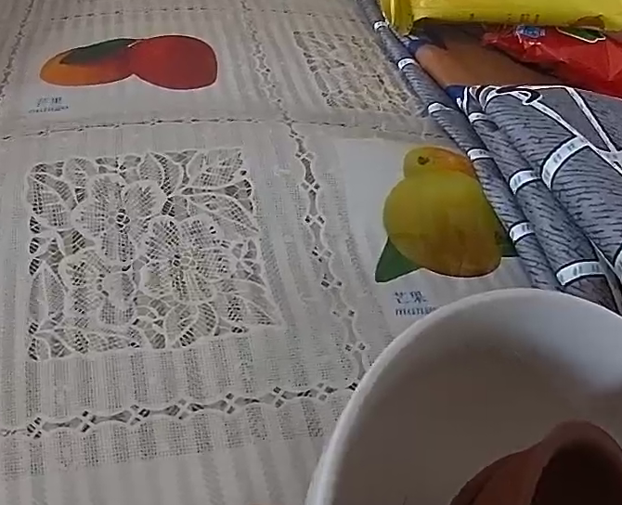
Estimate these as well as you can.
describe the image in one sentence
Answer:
A white bowl with something reddish-brown in it sits on a lace-patterned tablecloth printed with mangoes, with grey patterned fabric and yellow and red packaging to the right.
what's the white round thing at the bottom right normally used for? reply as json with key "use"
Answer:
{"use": "holding or serving food"}
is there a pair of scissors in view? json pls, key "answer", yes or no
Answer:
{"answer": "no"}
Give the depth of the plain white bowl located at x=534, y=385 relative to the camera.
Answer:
~5.1in
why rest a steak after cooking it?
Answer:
so it keeps its juices
